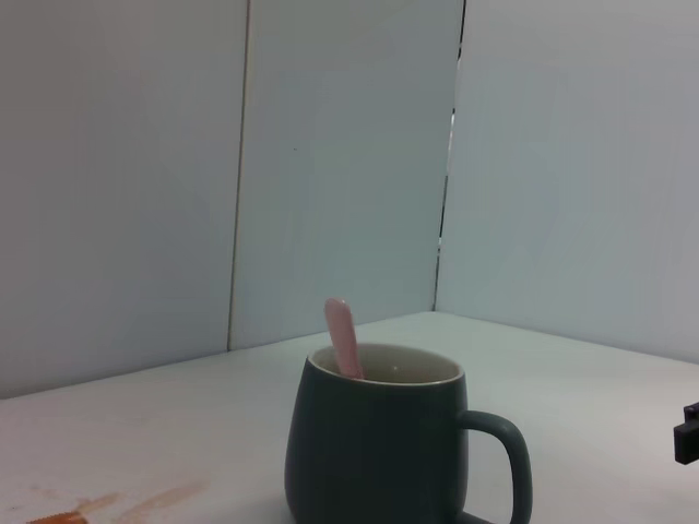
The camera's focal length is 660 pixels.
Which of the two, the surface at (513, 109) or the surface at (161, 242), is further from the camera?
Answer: It would be the surface at (513, 109).
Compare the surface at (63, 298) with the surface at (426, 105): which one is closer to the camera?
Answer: The surface at (63, 298), by the look of it.
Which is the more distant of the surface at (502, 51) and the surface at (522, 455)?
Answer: I think the surface at (502, 51).
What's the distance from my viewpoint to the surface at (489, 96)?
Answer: 91.2 centimetres from the camera.
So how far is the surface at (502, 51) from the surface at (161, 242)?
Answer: Somewhere around 56.0 centimetres.
